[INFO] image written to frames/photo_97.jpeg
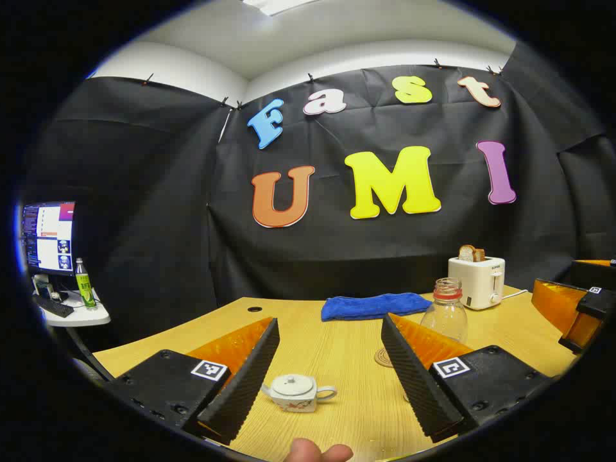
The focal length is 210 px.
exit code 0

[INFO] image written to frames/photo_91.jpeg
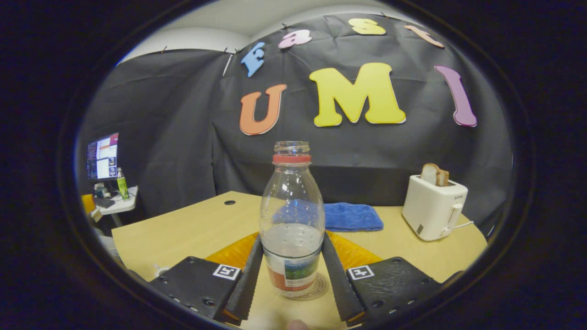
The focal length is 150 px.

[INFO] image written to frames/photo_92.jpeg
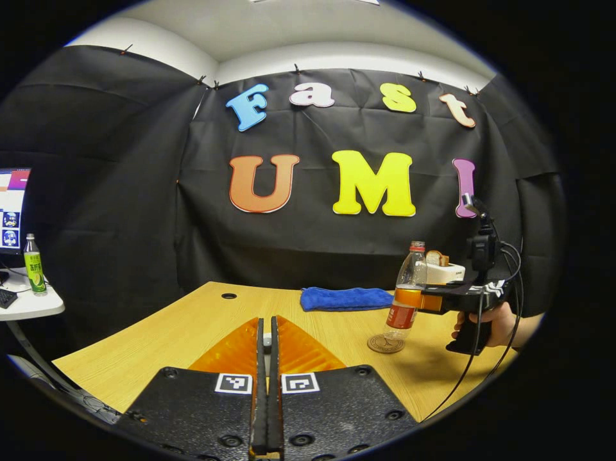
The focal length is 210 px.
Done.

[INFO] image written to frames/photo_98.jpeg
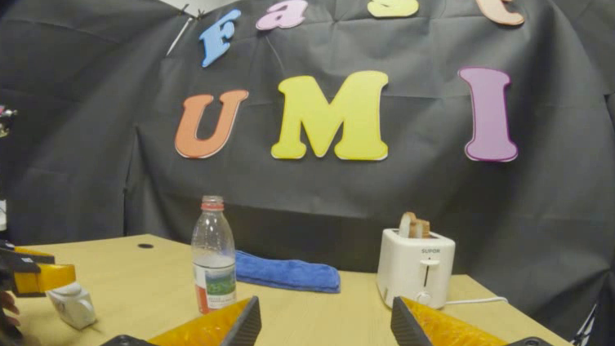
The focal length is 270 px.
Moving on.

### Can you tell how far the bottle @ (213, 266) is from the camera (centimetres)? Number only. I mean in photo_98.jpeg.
32.3

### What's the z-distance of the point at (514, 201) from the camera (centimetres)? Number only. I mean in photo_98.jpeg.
55.4

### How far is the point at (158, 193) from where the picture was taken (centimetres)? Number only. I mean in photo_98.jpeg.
98.3

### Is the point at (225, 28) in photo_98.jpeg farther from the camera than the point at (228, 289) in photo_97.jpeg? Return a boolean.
true

